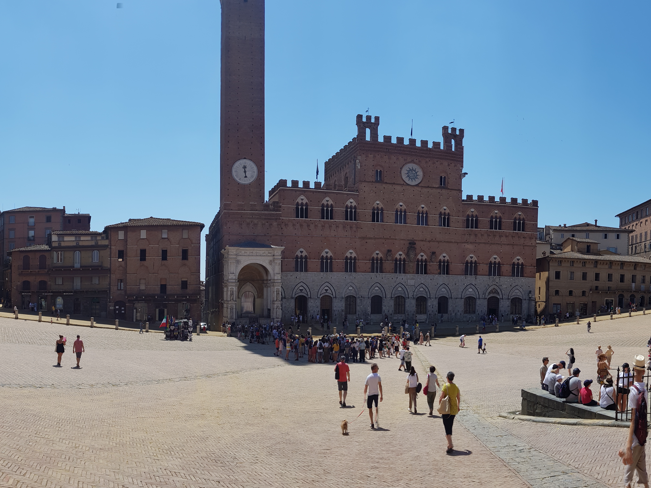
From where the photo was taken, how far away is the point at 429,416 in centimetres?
1569

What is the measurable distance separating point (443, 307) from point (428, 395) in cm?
4563

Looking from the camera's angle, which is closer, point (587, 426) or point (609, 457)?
point (609, 457)

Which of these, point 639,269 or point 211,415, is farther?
point 639,269

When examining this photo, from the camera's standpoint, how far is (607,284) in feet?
215

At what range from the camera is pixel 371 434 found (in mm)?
13460

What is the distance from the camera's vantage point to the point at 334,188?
2393 inches

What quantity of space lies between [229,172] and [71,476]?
1909 inches

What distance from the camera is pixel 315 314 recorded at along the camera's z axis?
57.3 m

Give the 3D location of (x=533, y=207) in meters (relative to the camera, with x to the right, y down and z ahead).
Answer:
(19.90, -3.47, 63.08)

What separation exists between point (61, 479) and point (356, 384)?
584 inches

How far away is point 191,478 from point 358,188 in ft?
167

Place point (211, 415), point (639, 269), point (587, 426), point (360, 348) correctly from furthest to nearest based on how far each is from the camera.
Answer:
point (639, 269)
point (360, 348)
point (211, 415)
point (587, 426)

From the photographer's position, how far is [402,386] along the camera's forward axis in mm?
23315

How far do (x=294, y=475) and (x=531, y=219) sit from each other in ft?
187

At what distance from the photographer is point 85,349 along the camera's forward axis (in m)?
33.6

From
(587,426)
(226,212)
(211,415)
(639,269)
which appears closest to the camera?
(587,426)

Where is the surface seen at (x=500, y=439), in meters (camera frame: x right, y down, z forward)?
(3.27, 3.66, 12.37)

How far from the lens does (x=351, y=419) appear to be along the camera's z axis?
15570 millimetres

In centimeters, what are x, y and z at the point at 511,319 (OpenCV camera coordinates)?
(1660, 676, 5877)

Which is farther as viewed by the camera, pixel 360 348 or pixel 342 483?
pixel 360 348

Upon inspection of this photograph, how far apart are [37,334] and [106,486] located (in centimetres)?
2981

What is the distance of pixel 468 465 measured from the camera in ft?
34.3
